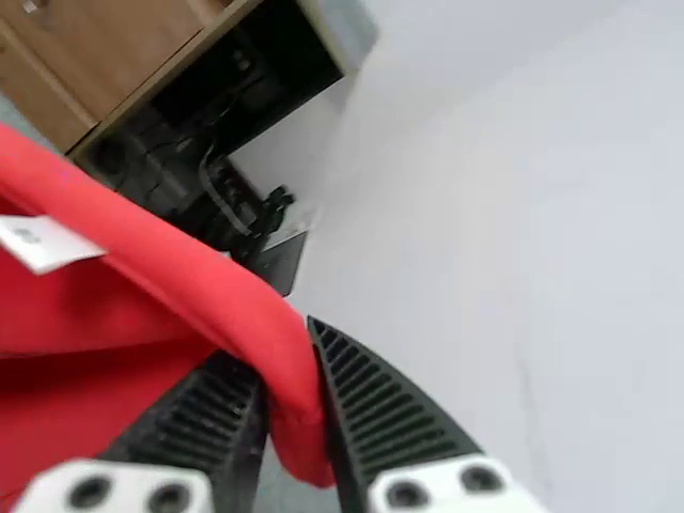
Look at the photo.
Input: Is the spot at pixel (507, 81) located more distant from the camera compared to the pale wall at (513, 214)?
Output: Yep.
Input: Which of the spot at pixel (563, 286) and the spot at pixel (538, 420) is at the greater distance from the camera? Reply in plain English.
Output: That's the spot at pixel (563, 286).
Input: How much farther off is the spot at pixel (477, 47) than the spot at pixel (650, 484)? A rough figure will do. Reply in plain English.
Output: That's about 644 mm.
Input: Could you estimate how much farther the spot at pixel (527, 118) is from the camera than the spot at pixel (174, 435)? A rough figure will do. Reply in plain English.
Output: 870 mm behind.
Input: The pale wall at (513, 214) from the spot at pixel (650, 484), distance? A rough figure will do. Reply in plain English.
Output: Roughly 448 mm in a straight line.
